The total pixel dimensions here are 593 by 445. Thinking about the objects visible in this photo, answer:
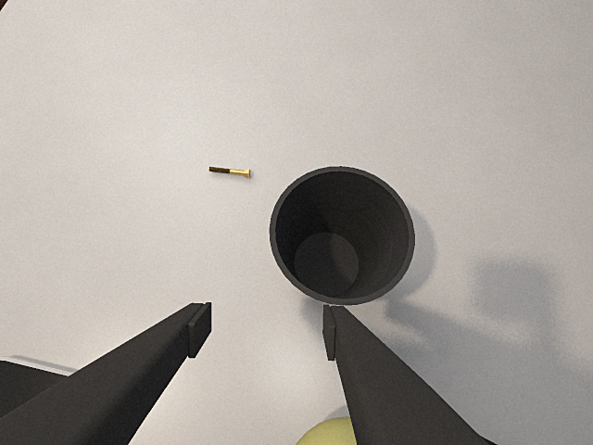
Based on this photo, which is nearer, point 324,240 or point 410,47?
point 324,240

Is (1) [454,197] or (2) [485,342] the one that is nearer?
(2) [485,342]

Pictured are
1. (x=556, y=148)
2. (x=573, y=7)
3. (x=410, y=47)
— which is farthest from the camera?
(x=573, y=7)

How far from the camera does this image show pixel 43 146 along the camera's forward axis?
0.267 metres

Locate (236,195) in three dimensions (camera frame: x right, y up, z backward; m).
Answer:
(-0.045, 0.020, -0.258)

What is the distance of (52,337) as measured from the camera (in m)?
0.221

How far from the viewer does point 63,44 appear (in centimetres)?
30.1

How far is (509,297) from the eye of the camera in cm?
23.8

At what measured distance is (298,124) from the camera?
280 mm

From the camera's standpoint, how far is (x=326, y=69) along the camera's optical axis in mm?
300

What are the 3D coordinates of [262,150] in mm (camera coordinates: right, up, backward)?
(-27, 57, -271)

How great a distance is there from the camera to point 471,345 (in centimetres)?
22.6

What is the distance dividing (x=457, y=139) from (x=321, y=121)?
111mm

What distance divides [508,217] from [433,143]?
8.0 centimetres

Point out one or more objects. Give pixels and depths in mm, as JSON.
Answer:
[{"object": "bolt", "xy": [231, 171], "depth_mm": 259}, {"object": "cup", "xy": [342, 235], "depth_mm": 244}]

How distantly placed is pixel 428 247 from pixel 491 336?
70 millimetres

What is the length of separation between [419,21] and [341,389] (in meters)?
0.322

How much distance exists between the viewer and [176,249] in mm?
243
